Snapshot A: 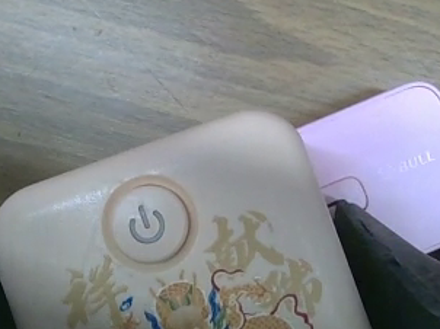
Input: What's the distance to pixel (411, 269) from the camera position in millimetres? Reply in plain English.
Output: It's 86 mm away.
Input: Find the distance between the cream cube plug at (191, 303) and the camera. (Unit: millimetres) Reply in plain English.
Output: Looks like 84 mm.
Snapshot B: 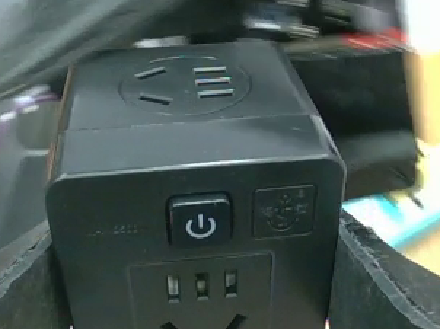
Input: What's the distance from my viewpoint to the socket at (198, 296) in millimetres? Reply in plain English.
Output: Roughly 127 mm from the viewpoint.
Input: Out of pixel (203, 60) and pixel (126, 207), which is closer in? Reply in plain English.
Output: pixel (126, 207)
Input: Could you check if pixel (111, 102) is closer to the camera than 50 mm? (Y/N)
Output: N
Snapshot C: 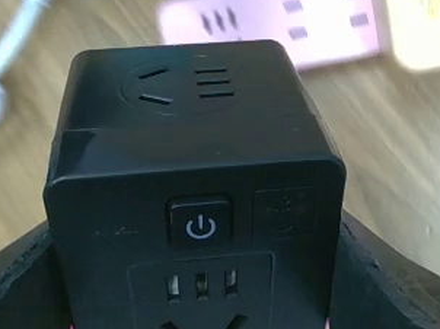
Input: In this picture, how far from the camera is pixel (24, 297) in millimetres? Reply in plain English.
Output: About 106 mm.
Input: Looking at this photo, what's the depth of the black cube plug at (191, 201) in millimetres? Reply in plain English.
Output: 110 mm.
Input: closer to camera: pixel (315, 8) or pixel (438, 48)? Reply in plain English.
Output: Pixel (438, 48) sits closer.
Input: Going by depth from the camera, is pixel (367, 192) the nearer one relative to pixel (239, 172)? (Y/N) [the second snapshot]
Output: N
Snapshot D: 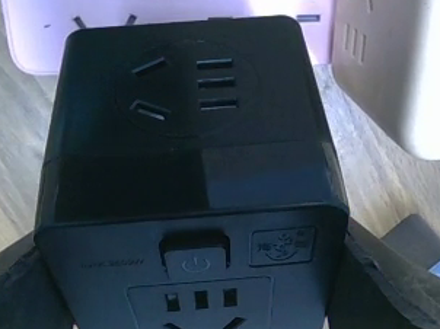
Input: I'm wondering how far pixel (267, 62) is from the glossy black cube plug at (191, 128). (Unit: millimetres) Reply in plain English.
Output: Estimated: 26 mm.
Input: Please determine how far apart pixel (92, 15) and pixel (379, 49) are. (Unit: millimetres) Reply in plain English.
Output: I get 84 mm.
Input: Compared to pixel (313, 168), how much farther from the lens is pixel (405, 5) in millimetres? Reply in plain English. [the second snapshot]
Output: The gap is 86 mm.
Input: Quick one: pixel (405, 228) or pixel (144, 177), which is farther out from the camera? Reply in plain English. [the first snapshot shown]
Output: I think pixel (405, 228).
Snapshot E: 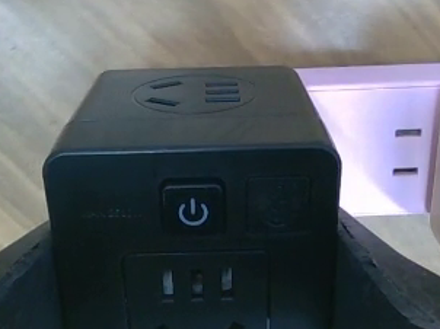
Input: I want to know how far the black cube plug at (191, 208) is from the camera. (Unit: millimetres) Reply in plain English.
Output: That's 111 mm.
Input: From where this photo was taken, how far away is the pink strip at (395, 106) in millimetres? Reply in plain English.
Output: About 179 mm from the camera.
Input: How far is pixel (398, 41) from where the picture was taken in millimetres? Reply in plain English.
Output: Looks like 192 mm.
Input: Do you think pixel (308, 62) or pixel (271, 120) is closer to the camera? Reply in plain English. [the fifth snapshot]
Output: Pixel (271, 120).
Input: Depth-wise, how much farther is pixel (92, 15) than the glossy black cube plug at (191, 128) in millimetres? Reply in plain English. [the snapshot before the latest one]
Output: Depth difference is 53 mm.
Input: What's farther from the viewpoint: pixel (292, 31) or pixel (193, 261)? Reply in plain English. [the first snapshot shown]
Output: That would be pixel (292, 31).
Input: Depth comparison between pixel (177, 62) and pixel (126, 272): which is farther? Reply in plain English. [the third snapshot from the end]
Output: Pixel (177, 62), by depth.
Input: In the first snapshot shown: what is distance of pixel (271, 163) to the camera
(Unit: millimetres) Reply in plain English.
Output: It's roughly 88 mm from the lens.
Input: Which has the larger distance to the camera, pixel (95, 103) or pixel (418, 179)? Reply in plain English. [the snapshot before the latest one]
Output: Pixel (418, 179) is the farther one.
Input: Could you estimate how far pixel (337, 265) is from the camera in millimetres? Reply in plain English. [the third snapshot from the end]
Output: 126 mm from the camera.
